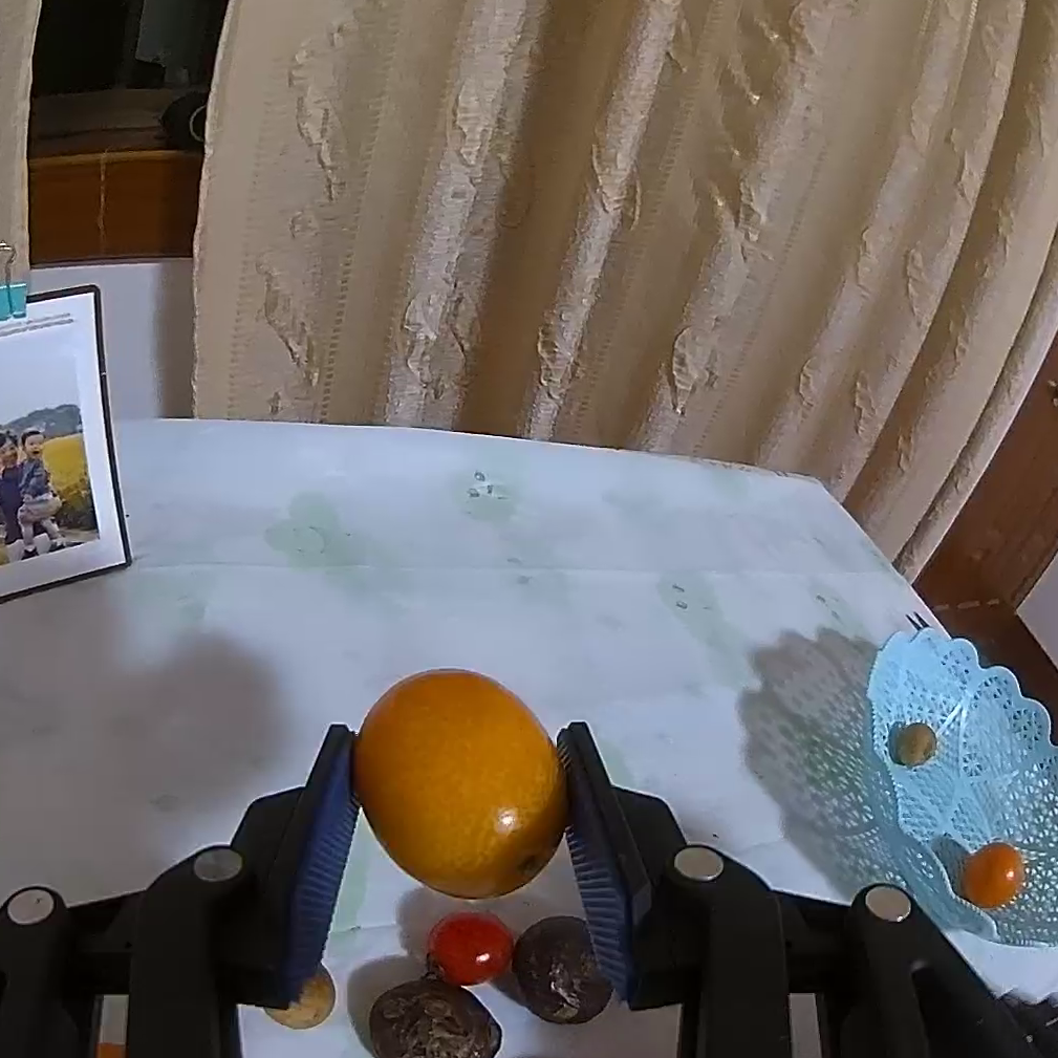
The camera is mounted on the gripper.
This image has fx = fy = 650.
(1) Which is the more distant of the desk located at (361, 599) and the large yellow-orange fruit?
Solution: The desk.
(2) Can you estimate how far the desk is from the large yellow-orange fruit located at (460, 784)?
Solution: 23.9 cm.
(3) Ignore everything else; how wide is the large yellow-orange fruit?
Solution: 3.4 cm.
